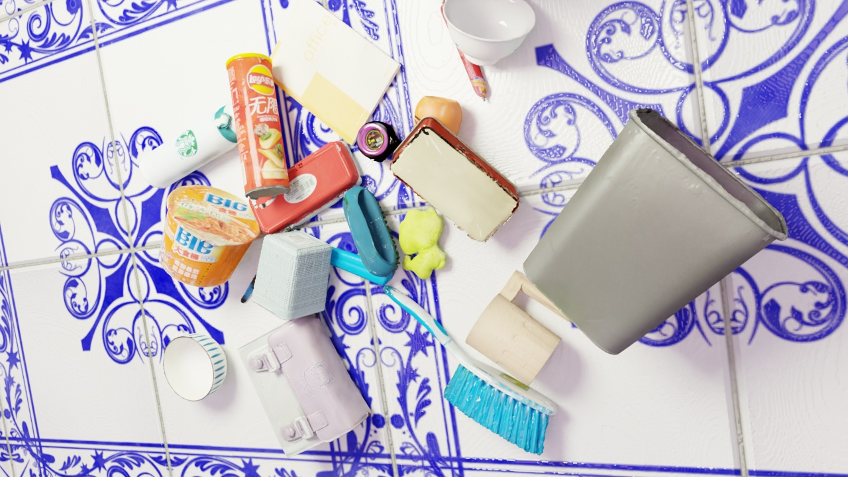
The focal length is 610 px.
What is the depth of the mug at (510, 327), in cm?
82.8
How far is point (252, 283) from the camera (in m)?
1.005
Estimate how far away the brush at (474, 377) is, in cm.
88.3
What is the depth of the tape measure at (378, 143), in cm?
90.0
